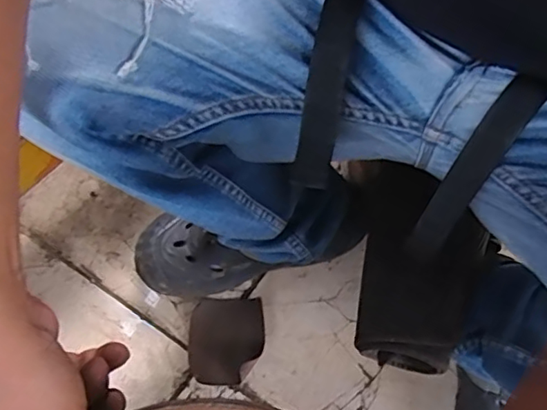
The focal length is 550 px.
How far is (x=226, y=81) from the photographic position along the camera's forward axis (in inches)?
13.99

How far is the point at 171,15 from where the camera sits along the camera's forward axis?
332 mm

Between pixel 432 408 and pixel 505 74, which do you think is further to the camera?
pixel 432 408

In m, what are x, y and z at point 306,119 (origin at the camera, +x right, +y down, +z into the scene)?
(0.022, -0.057, 0.369)

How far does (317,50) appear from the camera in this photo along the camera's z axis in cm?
35.8

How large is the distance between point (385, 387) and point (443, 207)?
0.30 metres

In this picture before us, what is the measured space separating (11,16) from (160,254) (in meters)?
0.40

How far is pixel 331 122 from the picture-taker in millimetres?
362

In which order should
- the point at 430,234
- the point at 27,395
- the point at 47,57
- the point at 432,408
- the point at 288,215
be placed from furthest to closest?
1. the point at 432,408
2. the point at 288,215
3. the point at 430,234
4. the point at 47,57
5. the point at 27,395

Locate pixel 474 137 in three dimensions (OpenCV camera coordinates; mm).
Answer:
(132, -45, 355)

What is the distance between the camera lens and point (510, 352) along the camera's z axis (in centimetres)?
45.1

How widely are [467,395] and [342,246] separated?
0.22 m

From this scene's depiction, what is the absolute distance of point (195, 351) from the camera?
24.99 inches

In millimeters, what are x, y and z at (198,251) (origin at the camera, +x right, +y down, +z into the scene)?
(-87, 54, 638)

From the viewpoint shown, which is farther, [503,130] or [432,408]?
[432,408]

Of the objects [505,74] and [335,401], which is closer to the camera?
[505,74]

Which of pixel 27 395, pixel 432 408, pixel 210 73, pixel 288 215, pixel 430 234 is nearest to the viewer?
pixel 27 395

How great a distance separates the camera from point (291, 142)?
15.95 inches

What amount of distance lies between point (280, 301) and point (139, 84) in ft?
1.27

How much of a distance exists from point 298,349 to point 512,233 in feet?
1.07

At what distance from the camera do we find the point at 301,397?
61.6cm

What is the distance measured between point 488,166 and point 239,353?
15.13 inches

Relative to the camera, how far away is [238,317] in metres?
0.65
